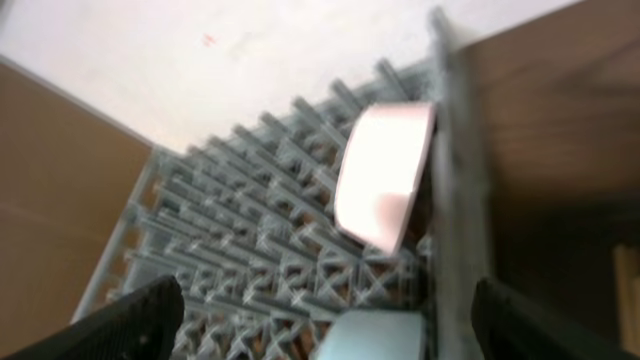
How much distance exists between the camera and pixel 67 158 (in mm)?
574

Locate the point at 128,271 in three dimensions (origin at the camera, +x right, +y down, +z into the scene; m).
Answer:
(-0.288, 0.135, 0.478)

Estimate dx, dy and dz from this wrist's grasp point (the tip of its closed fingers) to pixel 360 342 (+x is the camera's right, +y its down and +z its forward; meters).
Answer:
(0.019, 0.045, 0.063)

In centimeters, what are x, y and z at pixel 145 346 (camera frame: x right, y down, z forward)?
(-4.5, 4.2, 8.2)

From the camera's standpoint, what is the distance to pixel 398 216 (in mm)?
198

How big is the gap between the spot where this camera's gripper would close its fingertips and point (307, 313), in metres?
0.238

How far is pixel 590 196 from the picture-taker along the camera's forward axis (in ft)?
0.755

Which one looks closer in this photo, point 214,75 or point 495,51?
point 495,51

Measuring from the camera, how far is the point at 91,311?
0.434 m

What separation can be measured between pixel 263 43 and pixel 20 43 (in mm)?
396

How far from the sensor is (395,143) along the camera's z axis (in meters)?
0.199

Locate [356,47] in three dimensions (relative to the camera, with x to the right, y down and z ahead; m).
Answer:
(0.043, -0.169, 0.411)

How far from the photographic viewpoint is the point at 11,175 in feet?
1.678

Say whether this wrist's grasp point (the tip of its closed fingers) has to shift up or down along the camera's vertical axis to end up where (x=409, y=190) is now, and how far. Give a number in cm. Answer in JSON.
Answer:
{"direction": "up", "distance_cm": 2.8}

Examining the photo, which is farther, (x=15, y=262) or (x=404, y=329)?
(x=15, y=262)

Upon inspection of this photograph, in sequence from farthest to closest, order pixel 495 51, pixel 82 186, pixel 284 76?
1. pixel 82 186
2. pixel 284 76
3. pixel 495 51

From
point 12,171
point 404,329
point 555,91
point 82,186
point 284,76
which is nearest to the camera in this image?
point 404,329

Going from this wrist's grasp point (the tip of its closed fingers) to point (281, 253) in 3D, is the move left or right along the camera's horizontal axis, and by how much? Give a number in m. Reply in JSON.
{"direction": "left", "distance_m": 0.046}

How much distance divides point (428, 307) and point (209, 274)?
303mm

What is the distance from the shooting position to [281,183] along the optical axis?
41.2 cm

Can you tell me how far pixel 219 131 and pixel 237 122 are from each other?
2.24 inches

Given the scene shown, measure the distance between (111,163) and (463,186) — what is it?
0.650 meters

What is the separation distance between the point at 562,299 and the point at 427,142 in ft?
0.458

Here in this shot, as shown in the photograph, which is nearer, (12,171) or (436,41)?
(436,41)

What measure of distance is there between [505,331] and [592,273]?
0.624 feet

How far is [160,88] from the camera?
0.537m

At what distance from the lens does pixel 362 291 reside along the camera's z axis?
28.4cm
